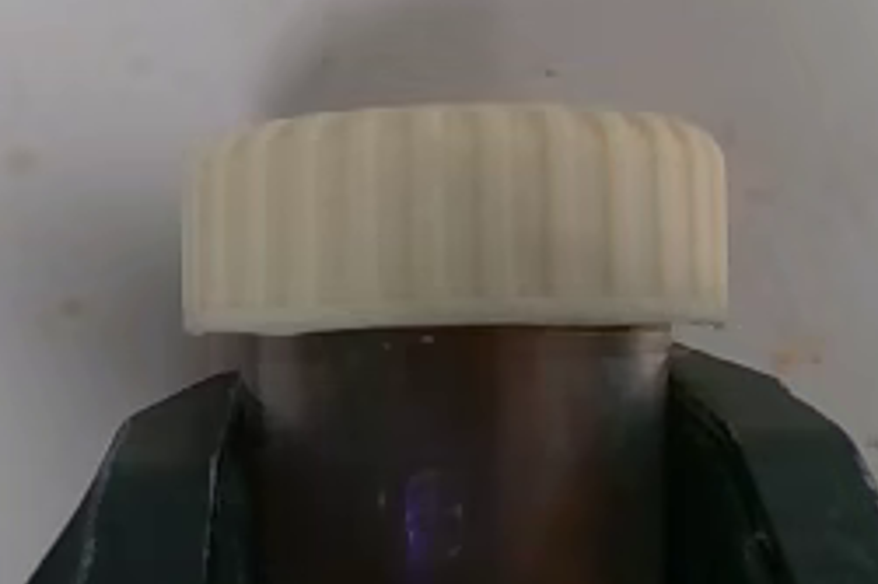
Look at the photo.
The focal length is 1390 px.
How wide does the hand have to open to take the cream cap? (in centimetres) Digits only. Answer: 1.3
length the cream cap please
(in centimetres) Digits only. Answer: 3.4
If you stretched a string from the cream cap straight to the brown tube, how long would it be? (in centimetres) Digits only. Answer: 1.6
